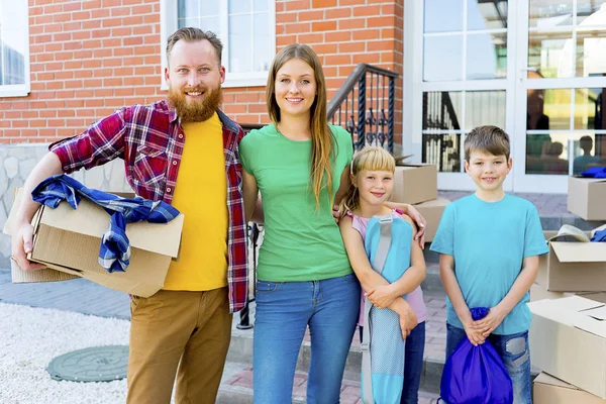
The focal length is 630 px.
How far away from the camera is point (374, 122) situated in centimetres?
496

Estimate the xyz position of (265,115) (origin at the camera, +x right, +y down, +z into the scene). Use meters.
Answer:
(-0.35, -0.81, 5.88)

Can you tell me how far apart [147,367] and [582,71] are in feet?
15.4

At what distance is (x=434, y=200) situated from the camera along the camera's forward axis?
4.55 m

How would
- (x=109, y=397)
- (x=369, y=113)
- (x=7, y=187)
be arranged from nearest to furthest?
1. (x=109, y=397)
2. (x=369, y=113)
3. (x=7, y=187)

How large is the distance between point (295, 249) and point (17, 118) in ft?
20.2

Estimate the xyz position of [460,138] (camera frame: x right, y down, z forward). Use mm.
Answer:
(1444, -580, 5781)

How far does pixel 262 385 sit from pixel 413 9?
4.40m

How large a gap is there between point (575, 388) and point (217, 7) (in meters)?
5.12

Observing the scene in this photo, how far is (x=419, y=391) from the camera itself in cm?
307

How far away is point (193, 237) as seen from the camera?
2064 mm

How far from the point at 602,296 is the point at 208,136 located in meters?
2.15

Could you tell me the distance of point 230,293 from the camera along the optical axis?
2111 millimetres

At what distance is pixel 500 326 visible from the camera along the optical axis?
2.34m

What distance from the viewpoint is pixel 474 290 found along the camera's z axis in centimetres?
235

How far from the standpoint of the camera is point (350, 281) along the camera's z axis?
2184 millimetres

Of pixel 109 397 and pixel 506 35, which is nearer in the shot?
pixel 109 397

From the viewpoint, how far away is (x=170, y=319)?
2.04 m

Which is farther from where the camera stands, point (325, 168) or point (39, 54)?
point (39, 54)

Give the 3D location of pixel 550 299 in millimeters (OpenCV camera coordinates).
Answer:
(1170, 460, 2967)

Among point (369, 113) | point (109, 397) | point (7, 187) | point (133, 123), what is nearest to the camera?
point (133, 123)

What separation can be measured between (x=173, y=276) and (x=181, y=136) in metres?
0.46

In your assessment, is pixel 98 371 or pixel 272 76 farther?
pixel 98 371
